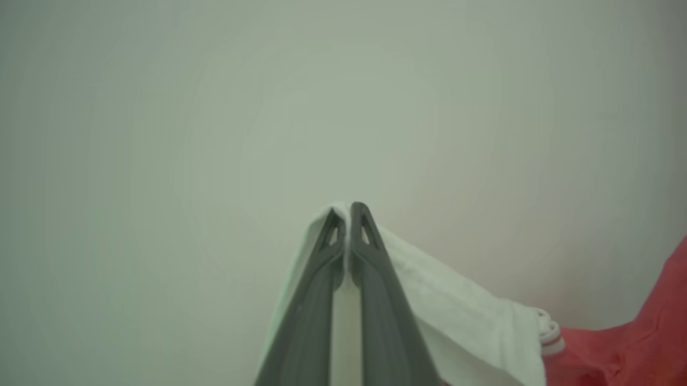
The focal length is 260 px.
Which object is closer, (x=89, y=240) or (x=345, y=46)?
(x=89, y=240)

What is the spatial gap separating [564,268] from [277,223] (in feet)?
1.104

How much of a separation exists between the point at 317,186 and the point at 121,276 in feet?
0.573

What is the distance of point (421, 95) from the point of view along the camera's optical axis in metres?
0.282

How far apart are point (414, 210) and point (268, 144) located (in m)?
0.157

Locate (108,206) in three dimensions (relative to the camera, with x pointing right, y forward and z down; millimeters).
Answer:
(-188, 205, 17)

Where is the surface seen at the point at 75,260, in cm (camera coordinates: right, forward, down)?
(-21.1, 19.7, 5.9)

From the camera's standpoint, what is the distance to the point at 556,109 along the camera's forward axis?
13.02 inches

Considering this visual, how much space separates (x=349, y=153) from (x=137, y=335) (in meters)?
0.235

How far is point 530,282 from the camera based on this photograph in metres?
0.291

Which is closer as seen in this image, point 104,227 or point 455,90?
point 104,227

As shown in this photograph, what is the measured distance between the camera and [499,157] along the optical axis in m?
0.296

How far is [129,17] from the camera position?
272 millimetres

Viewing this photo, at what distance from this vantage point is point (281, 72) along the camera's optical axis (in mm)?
262

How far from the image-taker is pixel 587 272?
0.312 meters

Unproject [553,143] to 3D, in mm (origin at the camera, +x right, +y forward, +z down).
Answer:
(260, 319, -52)

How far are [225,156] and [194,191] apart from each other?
0.129ft

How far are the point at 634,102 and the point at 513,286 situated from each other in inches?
16.20

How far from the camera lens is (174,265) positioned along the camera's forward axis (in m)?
0.213

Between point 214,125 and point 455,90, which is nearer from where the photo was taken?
point 214,125

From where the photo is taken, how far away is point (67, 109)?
0.226 m
